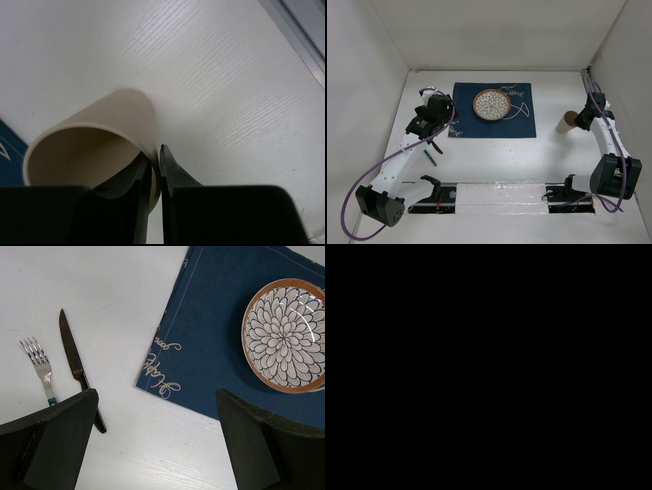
Operator: How far ahead of your fingertips is the fork at (41, 368), counting only the way the gripper faces?
Robot: 0.123 metres
Operator: Operator check: the fork at (41, 368) left or right of TCP?
Robot: left
